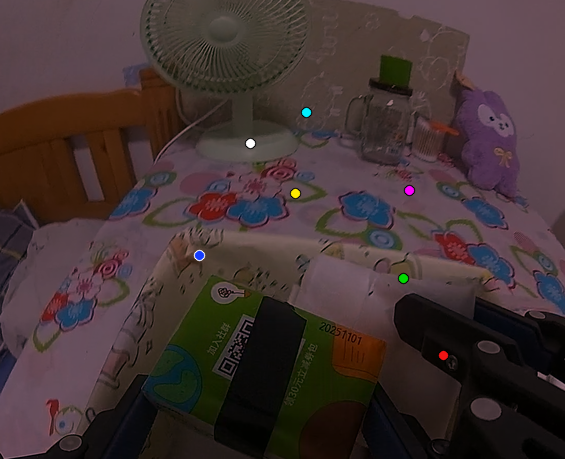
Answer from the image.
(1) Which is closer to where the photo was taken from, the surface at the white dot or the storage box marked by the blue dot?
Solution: The storage box marked by the blue dot.
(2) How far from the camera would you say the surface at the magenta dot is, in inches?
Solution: Around 17.9 inches.
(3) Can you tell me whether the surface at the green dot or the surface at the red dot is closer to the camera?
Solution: The surface at the red dot.
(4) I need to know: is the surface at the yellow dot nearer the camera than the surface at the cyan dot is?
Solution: Yep.
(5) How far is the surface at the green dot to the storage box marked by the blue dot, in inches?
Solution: Around 4.4 inches.
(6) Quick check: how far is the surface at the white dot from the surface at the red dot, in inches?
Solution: Around 18.2 inches.
